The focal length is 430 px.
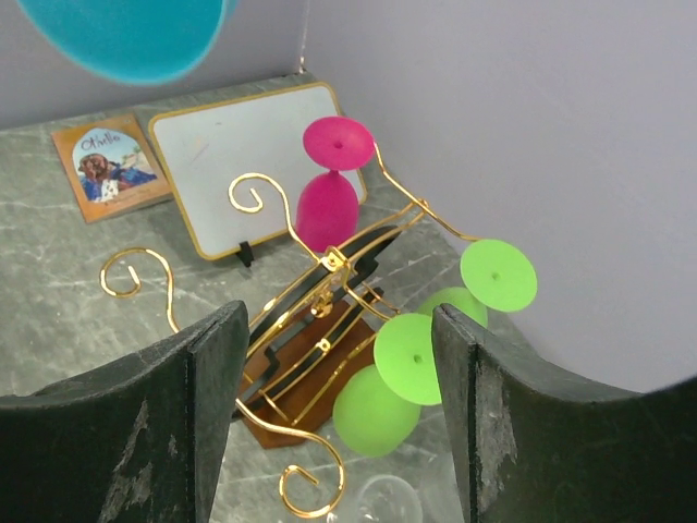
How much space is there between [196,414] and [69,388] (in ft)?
0.11

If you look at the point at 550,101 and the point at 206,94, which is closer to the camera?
the point at 550,101

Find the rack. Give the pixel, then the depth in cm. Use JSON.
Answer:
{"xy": [327, 267], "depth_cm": 33.8}

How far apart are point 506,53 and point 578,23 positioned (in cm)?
9.8

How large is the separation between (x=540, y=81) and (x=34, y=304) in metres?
0.70

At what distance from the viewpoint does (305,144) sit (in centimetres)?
43.6

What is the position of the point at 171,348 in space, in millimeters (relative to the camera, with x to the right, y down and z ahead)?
(-43, 21, 99)

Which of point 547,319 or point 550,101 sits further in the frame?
point 547,319

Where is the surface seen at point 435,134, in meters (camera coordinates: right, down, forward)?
(0.129, -0.204, 0.704)

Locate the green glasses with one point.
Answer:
(406, 354)

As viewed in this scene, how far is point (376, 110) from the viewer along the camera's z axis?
806 millimetres

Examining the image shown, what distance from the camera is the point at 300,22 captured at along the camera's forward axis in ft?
2.86

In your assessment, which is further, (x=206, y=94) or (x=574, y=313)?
(x=206, y=94)

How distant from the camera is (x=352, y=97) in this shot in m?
0.85

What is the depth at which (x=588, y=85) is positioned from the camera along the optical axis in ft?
1.56

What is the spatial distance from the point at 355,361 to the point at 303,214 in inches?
8.56

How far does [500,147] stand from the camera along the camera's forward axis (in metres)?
0.60

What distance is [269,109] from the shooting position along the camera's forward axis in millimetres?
659

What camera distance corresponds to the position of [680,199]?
1.445ft
